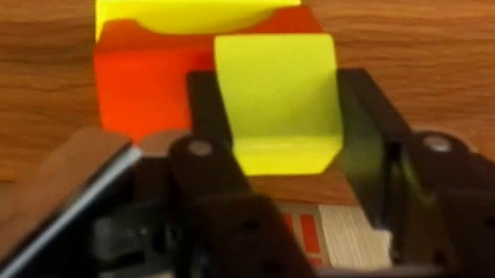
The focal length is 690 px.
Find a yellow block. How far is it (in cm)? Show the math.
Pixel: (278, 100)
Endpoints: (272, 34), (286, 174)
Size in the image = sqrt((286 - 272)**2 + (174 - 34)**2) = 141 px
Real size ~ 3.5 cm
Depth = focal length * real size / size in the image = 690 * 3.5 / 141 = 17.1 cm
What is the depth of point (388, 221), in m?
0.138
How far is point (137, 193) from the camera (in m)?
0.121
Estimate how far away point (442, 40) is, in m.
0.315
